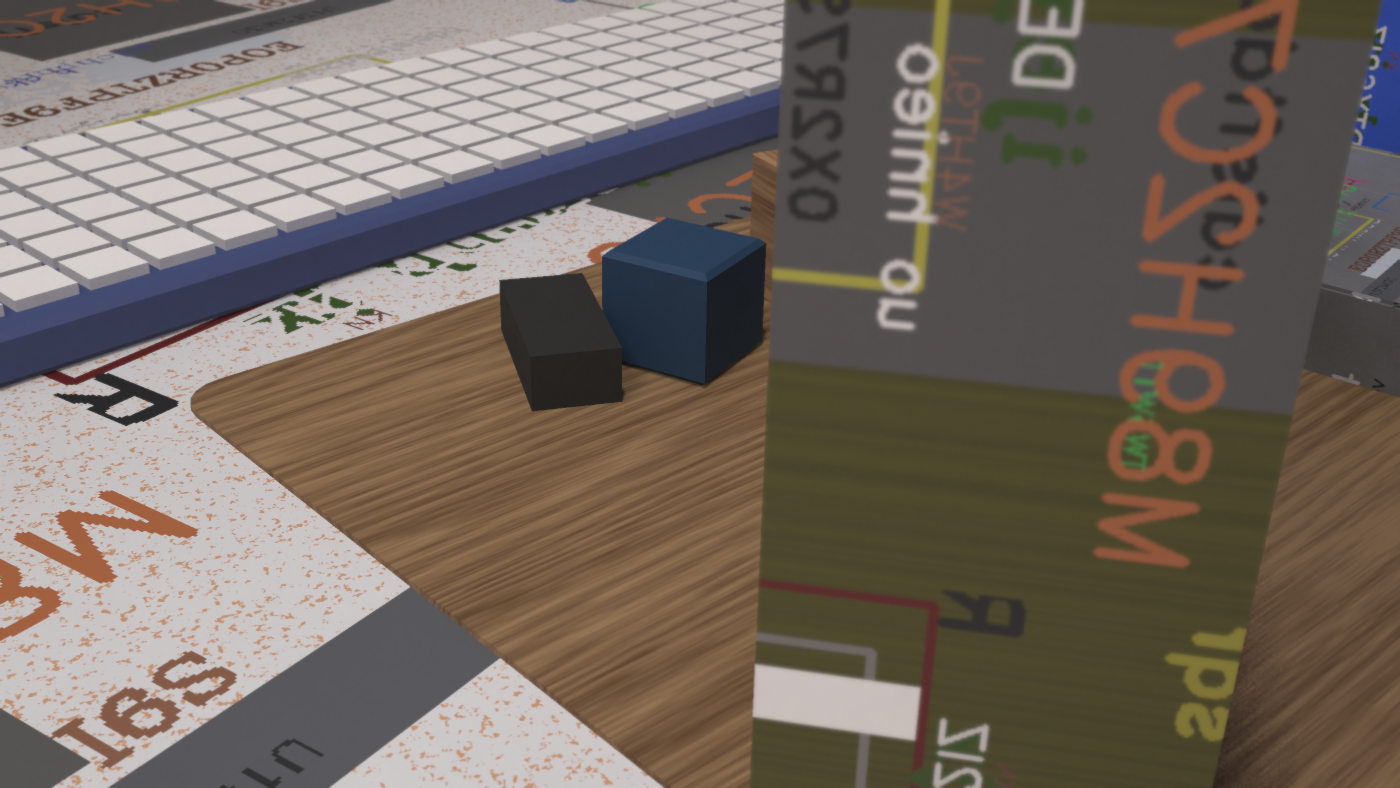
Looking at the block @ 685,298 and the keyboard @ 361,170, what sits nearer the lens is the block.
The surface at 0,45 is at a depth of 645 millimeters.
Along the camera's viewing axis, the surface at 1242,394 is 167 millimeters out.
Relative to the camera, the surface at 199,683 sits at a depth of 274 millimeters.
